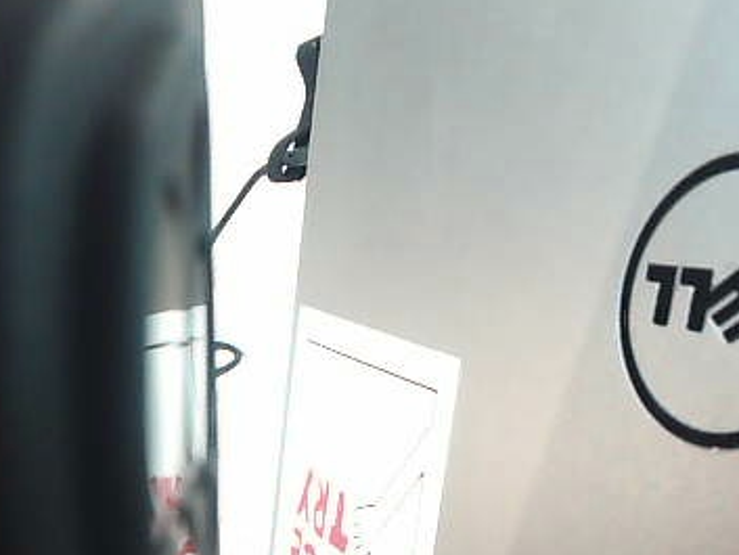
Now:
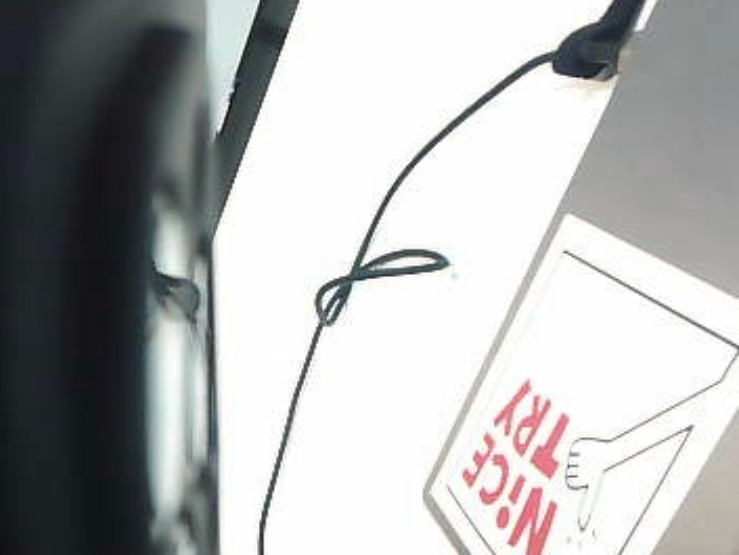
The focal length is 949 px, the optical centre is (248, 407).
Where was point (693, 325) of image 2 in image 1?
[403, 380]
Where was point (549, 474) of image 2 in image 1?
[344, 550]
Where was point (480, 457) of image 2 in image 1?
[295, 551]
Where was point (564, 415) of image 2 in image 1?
[340, 492]
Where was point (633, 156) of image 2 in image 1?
[330, 241]
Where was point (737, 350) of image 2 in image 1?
[435, 393]
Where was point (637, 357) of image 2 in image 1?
[374, 420]
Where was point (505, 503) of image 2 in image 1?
out of view
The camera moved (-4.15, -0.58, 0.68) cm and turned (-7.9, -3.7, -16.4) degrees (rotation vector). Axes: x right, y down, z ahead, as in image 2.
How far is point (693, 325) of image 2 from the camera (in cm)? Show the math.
Same point in image 1: (403, 380)
Lens distortion: small
With the camera's turn undone = (403, 380) rotated by (7.9, 3.7, 16.4) degrees = (488, 303)
Shift in x = 488 − 693 = -205 px
Pixels from centre = 488 − 248 = 240 px
Depth = (focal length × move right − pixels from centre × move ahead) / shift = (949 × (-4.15) − 240 × 0.68) / (-205) = (-3938.35 − 163.2) / (-205) = -4101.55 / (-205) = 20.0 cm
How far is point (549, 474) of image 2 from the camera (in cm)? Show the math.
Same point in image 1: (344, 550)
Lens distortion: small
With the camera's turn undone = (344, 550) rotated by (7.9, 3.7, 16.4) degrees = (378, 450)
Shift in x = 378 − 549 = -171 px
Pixels from centre = 378 − 248 = 130 px
Depth = (focal length × move right − pixels from centre × move ahead) / shift = (949 × (-4.15) − 130 × 0.68) / (-171) = (-3938.35 − 88.4) / (-171) = -4026.75 / (-171) = 23.5 cm
